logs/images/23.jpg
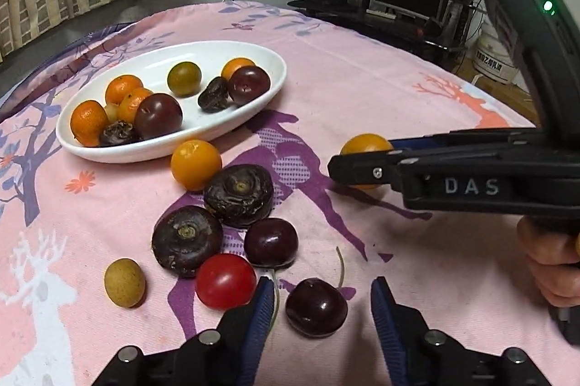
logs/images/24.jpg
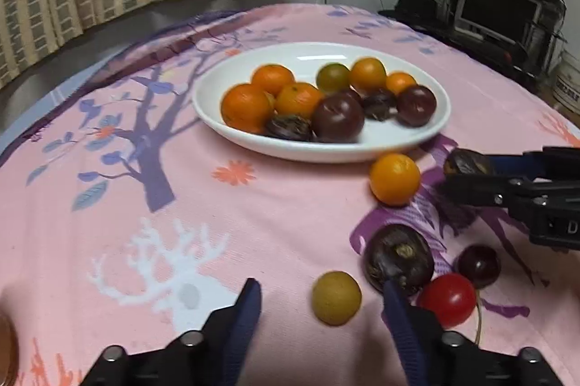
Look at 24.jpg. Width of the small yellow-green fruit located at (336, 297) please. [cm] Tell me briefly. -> Best guess: 2.6cm.
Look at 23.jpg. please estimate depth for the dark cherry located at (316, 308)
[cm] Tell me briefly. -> Roughly 12.3cm.
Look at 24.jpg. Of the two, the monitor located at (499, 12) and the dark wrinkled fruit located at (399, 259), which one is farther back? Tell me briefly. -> That's the monitor.
